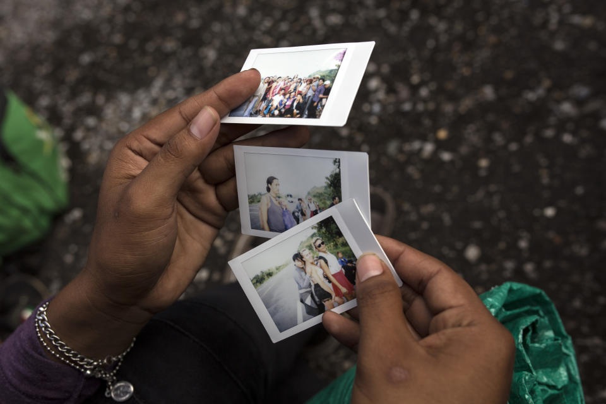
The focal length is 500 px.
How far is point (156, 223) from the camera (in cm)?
25.3
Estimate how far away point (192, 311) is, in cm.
31.3
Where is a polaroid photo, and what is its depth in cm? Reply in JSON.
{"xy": [307, 269], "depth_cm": 27.9}
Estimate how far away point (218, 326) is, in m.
0.309
